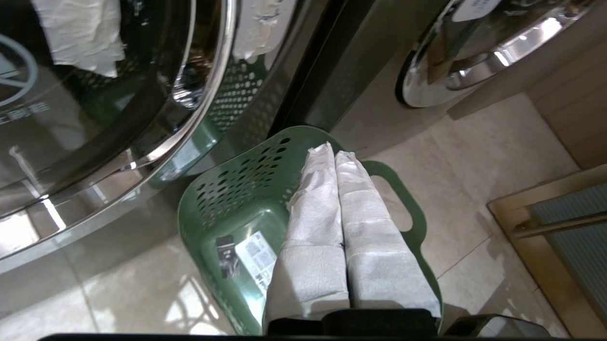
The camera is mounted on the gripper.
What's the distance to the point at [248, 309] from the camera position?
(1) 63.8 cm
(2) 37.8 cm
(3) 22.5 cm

1

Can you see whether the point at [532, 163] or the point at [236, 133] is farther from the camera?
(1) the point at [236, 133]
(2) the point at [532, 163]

2

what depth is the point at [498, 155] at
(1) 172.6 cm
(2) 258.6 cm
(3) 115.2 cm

3

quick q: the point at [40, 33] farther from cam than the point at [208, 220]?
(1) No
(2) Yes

1

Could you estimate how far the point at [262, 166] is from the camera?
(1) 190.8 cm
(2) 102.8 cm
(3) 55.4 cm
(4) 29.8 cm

3

